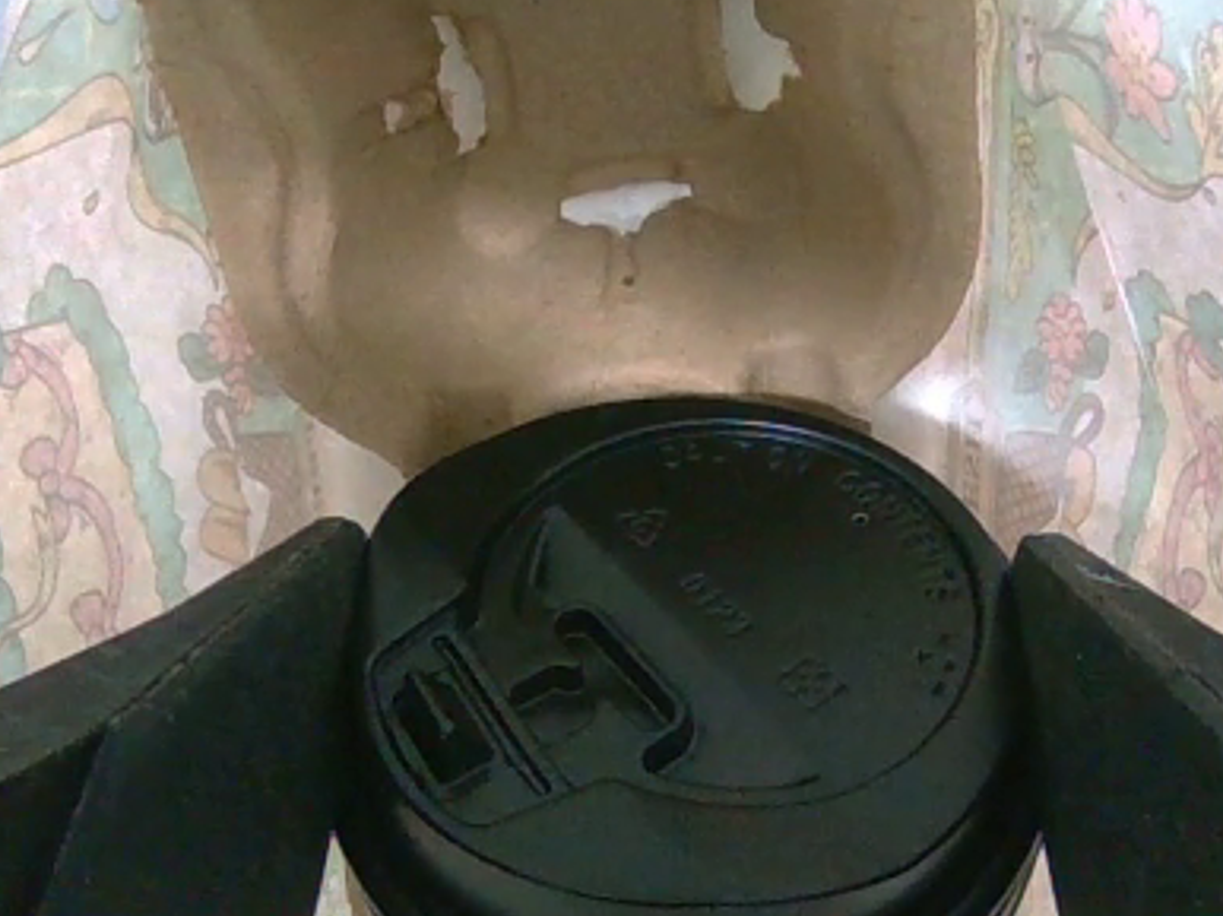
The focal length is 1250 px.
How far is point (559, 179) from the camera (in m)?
0.165
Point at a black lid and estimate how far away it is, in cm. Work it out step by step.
Position in the image: (689, 825)
Endpoints: (359, 748), (1015, 748)
Span in pixels = 1015 - 359 = 656 px
Physical span ≈ 6.2 cm
Depth = focal length · physical span / span in pixels = 1250 · 6.2 / 656 = 11.8 cm
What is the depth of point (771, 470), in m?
0.144
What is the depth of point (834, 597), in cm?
13.0
